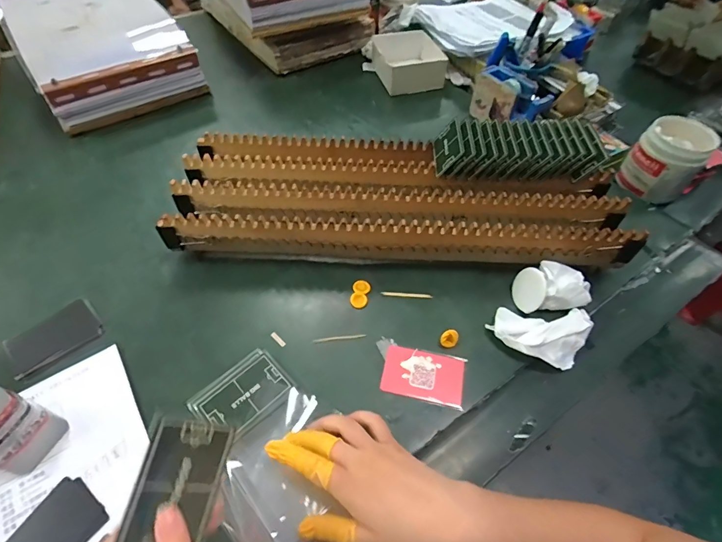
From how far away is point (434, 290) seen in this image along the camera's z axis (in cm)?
48.1

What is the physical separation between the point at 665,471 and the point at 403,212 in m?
1.204

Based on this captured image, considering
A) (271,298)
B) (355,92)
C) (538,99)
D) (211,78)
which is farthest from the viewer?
(211,78)

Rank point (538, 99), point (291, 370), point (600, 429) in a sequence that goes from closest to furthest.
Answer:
point (291, 370), point (538, 99), point (600, 429)

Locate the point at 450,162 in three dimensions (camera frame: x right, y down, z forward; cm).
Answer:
(11.5, -13.8, 48.7)

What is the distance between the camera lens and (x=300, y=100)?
0.745 m

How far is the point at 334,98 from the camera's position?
760 millimetres

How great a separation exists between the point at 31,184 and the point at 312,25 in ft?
1.842

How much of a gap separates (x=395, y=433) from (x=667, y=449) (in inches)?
45.89

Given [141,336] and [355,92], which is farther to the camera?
[355,92]

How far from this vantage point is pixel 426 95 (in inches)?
29.60

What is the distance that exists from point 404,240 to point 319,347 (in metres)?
0.163

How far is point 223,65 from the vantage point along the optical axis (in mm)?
875

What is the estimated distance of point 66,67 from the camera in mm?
650

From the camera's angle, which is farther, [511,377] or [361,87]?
[361,87]

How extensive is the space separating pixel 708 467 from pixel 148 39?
1.738m

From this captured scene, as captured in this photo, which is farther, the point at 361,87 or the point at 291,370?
the point at 361,87

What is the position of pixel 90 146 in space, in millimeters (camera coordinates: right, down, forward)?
(-464, -213, 660)

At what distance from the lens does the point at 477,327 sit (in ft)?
1.491

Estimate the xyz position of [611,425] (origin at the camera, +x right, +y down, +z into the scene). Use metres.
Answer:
(0.745, 0.459, 1.135)

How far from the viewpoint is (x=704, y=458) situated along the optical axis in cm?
108.7

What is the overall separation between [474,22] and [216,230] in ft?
2.385

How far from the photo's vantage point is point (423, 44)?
788mm
